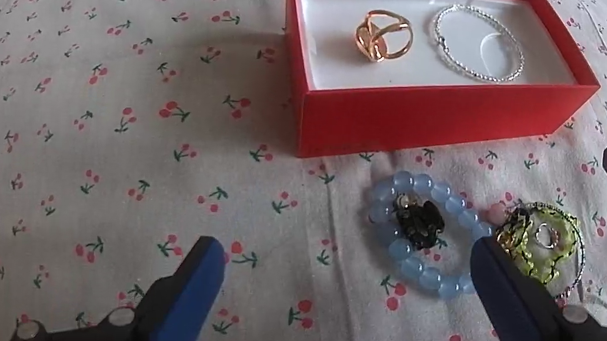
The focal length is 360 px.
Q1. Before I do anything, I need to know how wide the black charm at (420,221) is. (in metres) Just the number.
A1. 0.022

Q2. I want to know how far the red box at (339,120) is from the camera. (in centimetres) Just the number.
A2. 16.4

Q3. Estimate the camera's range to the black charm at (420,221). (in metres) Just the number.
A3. 0.180

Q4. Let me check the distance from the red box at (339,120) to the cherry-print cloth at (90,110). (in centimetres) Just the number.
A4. 14.7

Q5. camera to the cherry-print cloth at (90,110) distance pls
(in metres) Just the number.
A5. 0.174

